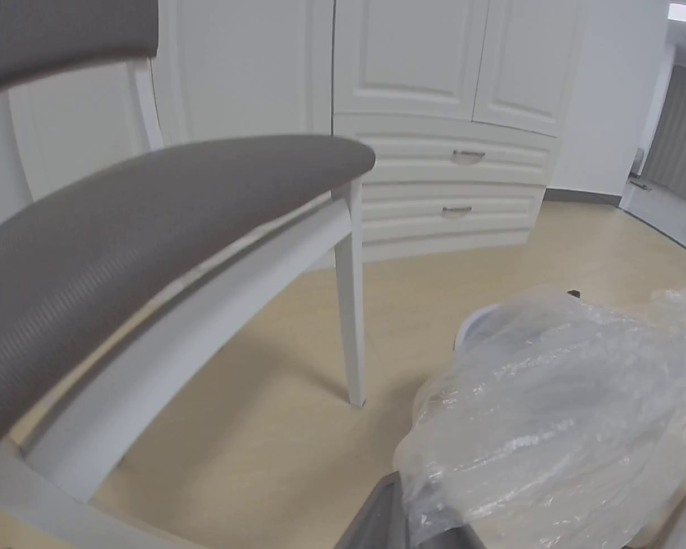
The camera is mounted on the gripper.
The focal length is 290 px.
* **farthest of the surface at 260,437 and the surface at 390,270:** The surface at 390,270
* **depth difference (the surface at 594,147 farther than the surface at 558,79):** 29.9 inches
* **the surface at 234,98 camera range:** 24.5 inches
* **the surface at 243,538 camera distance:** 12.5 inches
